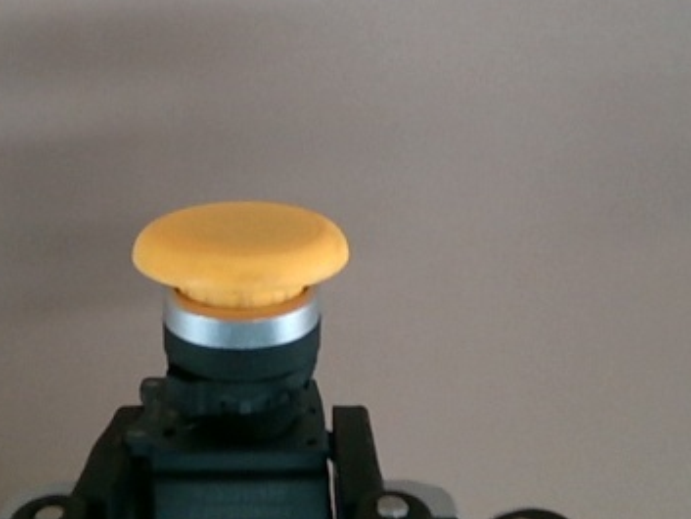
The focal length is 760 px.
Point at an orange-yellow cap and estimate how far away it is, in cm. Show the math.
Pixel: (235, 255)
Endpoints: (134, 255), (347, 255)
Size in the image = 347 - 134 = 213 px
True size ≈ 3.7 cm
Depth = focal length × true size / size in the image = 760 × 3.7 / 213 = 13.2 cm
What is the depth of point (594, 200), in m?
0.38
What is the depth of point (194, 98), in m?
0.35
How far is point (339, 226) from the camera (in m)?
0.37
